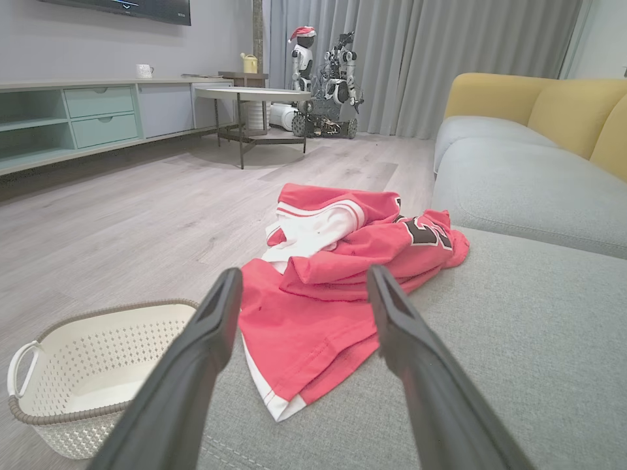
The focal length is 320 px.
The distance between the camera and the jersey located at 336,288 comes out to 31.6 cm.
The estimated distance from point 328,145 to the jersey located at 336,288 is 280.3 cm.
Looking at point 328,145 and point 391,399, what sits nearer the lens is point 391,399.
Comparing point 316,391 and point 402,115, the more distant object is point 402,115.
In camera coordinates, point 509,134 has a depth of 175.4 cm.
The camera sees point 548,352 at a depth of 27.9 cm.
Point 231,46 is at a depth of 311.2 cm.
